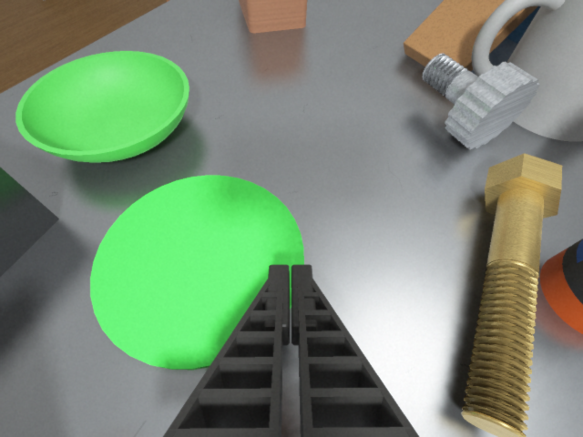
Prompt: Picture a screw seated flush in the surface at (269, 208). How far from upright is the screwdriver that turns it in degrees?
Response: 0 deg

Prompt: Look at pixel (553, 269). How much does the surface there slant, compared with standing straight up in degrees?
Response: 0 deg

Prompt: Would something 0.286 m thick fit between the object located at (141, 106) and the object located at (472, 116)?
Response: No

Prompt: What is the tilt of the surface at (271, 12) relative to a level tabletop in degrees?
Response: 90 deg

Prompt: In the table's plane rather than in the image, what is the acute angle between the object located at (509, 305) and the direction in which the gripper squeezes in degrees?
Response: 63 deg

